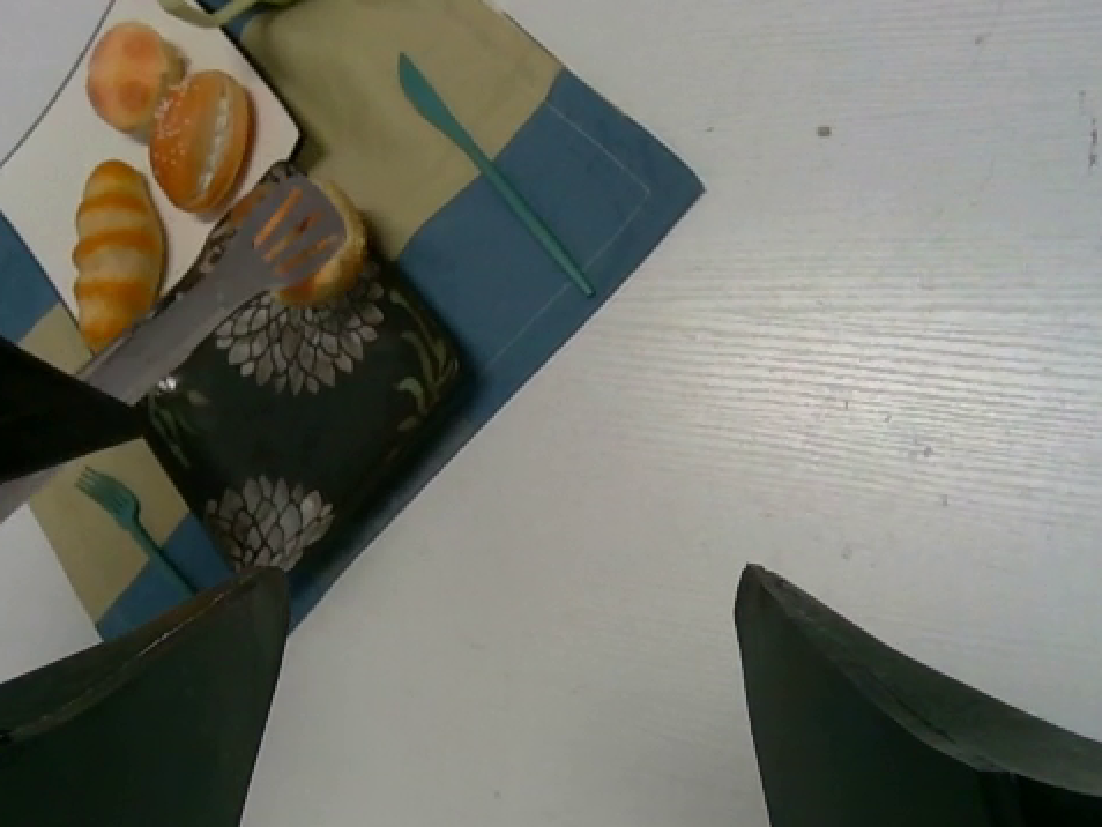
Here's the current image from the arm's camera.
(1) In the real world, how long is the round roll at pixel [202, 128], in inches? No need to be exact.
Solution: Around 3 in, longest side.
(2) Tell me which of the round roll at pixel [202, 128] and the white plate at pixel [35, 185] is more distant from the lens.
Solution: That's the white plate.
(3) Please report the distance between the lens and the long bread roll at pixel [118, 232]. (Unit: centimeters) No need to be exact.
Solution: 56 cm from the camera.
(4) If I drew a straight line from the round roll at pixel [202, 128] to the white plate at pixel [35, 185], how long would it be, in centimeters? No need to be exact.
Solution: Somewhere around 19 cm.
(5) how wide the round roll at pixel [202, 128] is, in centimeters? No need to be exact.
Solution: Somewhere near 5 cm.
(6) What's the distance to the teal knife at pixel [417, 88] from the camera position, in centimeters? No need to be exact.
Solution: Roughly 51 cm from the viewpoint.
